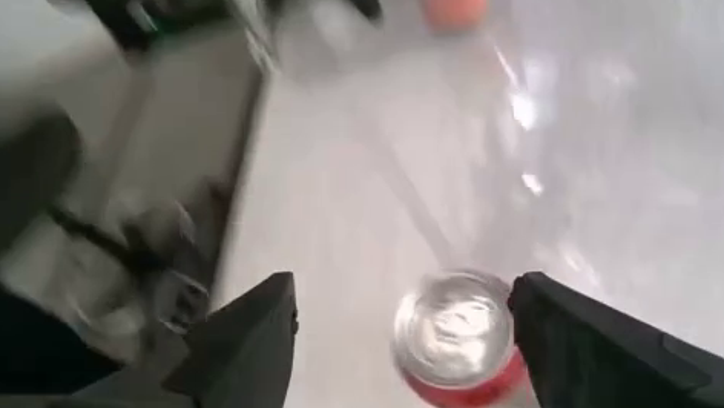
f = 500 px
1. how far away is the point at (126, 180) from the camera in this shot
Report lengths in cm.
193.2
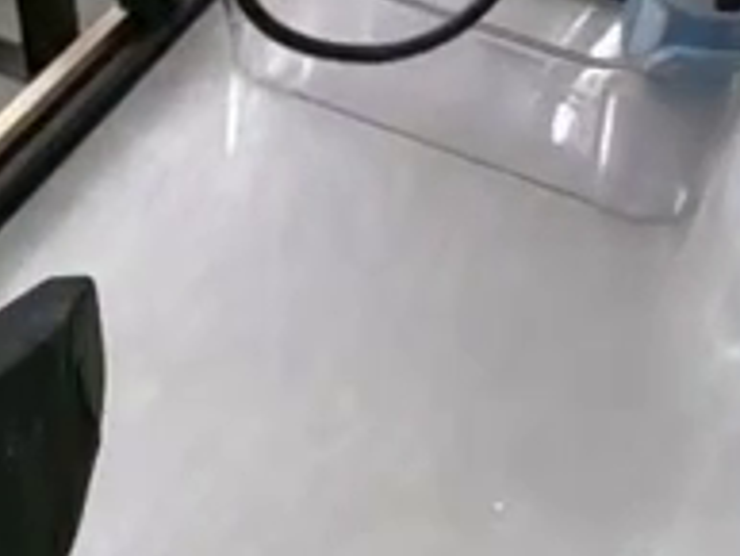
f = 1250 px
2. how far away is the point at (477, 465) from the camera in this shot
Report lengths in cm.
45.6
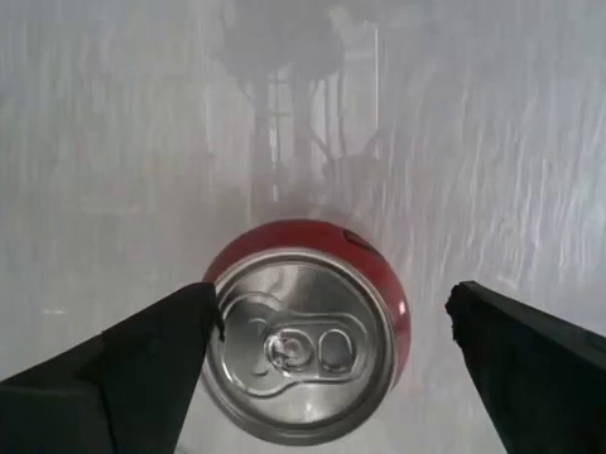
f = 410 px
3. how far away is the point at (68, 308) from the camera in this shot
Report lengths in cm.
25.9
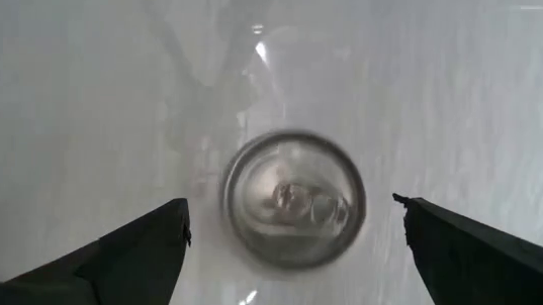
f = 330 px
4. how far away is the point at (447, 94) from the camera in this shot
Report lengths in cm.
27.5
